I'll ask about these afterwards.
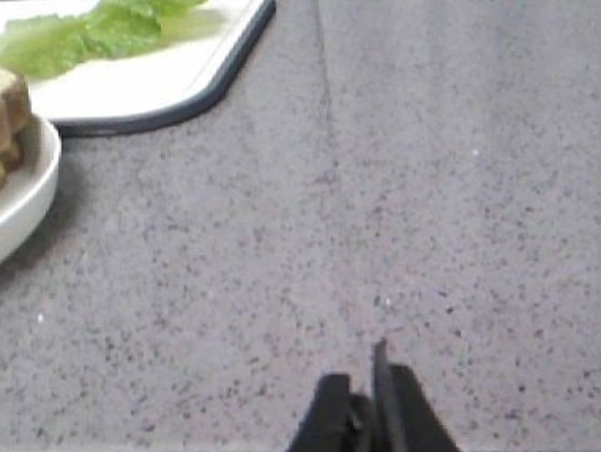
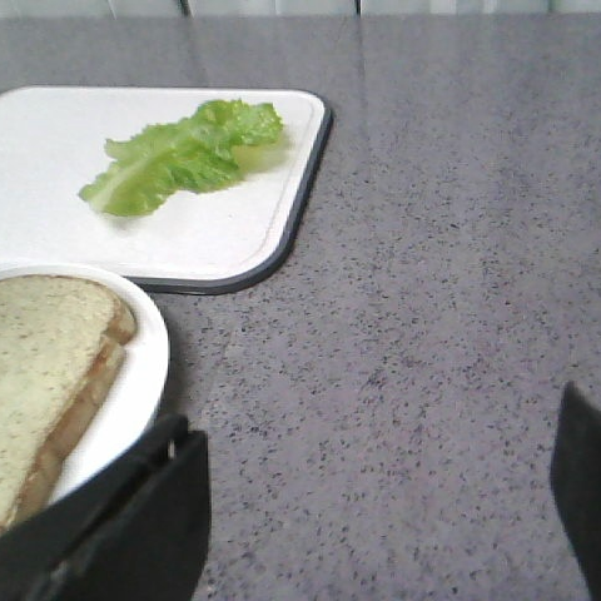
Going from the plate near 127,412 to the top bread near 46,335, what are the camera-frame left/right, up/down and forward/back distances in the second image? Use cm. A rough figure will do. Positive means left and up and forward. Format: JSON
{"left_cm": 4, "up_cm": 4, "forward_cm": 1}
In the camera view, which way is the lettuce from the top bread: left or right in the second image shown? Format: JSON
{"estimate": "right"}
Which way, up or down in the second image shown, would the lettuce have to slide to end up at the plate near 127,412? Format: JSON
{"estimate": "down"}
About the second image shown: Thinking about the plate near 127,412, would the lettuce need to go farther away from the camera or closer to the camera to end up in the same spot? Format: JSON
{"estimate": "closer"}
